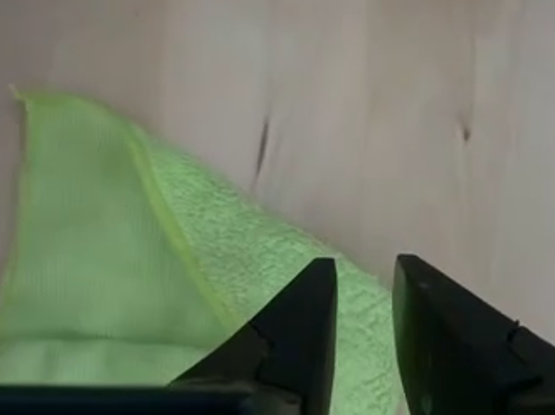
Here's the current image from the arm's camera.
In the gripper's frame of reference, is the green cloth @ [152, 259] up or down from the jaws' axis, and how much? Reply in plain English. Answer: Move the gripper 4.9 centimeters down.
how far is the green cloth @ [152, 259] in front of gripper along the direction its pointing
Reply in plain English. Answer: Something like 10.5 centimeters.
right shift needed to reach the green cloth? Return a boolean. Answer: false
